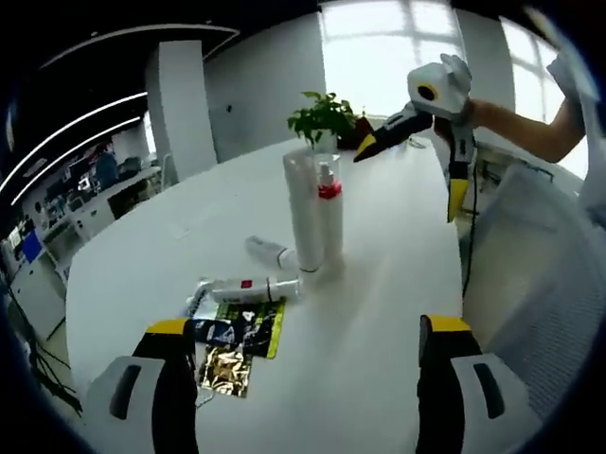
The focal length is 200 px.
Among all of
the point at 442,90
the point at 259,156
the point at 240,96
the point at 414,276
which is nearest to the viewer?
the point at 442,90

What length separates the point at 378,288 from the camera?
0.873ft

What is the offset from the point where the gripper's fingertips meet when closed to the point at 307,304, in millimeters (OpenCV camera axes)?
(3, 54, 134)

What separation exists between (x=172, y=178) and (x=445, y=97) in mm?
2938

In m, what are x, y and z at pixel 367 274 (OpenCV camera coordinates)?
(0.093, 0.073, 0.291)

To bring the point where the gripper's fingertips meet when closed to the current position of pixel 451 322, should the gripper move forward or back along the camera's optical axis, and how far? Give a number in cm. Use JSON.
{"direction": "back", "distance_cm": 5.1}

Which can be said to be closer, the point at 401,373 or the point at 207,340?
the point at 401,373

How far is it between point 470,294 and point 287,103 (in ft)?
9.437

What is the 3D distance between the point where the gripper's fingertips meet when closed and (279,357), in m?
0.125

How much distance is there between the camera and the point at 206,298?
27.0 cm

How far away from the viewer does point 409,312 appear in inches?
8.73

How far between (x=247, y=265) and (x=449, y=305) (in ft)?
1.082

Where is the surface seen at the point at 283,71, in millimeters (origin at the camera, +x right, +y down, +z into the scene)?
(-323, -2142, 2131)

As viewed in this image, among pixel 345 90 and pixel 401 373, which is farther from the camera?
pixel 345 90

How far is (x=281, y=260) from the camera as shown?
0.309 m

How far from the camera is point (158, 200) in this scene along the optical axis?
2.436ft

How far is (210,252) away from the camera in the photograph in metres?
0.374

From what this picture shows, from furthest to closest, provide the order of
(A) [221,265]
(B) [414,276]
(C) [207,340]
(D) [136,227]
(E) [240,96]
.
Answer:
1. (E) [240,96]
2. (D) [136,227]
3. (A) [221,265]
4. (B) [414,276]
5. (C) [207,340]

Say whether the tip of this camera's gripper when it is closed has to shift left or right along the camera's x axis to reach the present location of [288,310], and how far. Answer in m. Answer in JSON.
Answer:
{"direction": "left", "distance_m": 0.023}

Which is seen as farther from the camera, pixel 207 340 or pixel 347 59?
pixel 347 59

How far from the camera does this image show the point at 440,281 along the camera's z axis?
0.252m

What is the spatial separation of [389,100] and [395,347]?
250.8 centimetres

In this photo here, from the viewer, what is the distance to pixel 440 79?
13.7 centimetres

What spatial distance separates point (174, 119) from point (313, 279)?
114.58 inches

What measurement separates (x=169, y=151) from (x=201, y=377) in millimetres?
2912

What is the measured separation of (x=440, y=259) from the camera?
0.290m

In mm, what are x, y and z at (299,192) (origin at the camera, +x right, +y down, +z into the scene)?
(-7, -35, 202)
